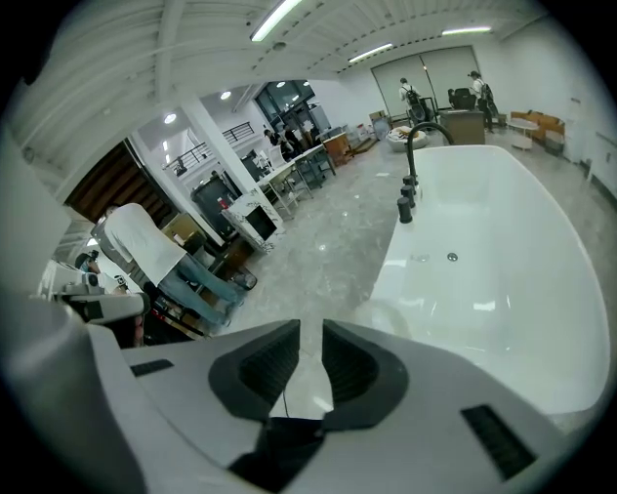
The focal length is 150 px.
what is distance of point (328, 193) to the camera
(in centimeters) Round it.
Approximately 255 cm.
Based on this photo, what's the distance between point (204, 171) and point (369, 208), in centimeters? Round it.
They're about 802 cm apart.
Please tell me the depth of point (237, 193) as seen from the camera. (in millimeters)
Depth: 2469 mm.
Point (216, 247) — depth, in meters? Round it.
Around 2.15 m.
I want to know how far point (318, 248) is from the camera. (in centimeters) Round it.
That's 157 cm.
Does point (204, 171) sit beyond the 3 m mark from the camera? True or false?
True.
